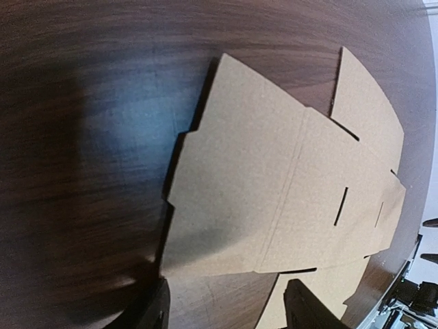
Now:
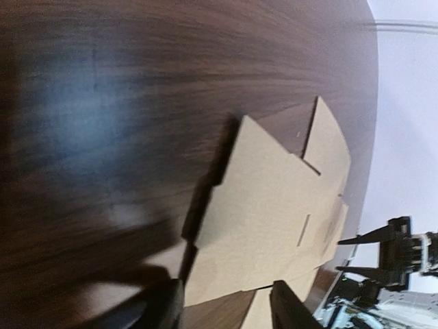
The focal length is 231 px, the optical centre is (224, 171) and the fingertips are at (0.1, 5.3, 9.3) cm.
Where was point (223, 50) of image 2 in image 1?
[263, 24]
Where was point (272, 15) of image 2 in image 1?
out of view
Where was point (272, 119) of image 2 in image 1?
[307, 90]
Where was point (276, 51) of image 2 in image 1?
[315, 26]
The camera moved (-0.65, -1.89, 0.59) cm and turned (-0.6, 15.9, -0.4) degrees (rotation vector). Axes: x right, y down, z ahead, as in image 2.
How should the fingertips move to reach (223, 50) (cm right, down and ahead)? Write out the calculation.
Same point in image 1: (263, 24)
Lens distortion: too large to triangulate
Estimated depth: about 8.3 cm
Right of the camera: about -0.1 cm
Down from the camera: about -4.8 cm
From the fingertips = (right, down, depth) - fingertips = (-0.1, -4.8, 8.3) - (0.1, 5.3, 9.3) = (-0.2, -10.1, -1.0) cm
Between the fingers? no
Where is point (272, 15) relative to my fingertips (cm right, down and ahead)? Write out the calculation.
Same point in image 1: out of view, so can't triangulate
Estimated depth: about 10.1 cm
Right of the camera: about 2.5 cm
Down from the camera: about -8.2 cm
From the fingertips = (right, down, depth) - fingertips = (2.5, -8.2, 10.1) - (0.1, 5.3, 9.3) = (2.4, -13.5, 0.8) cm
Between the fingers? no
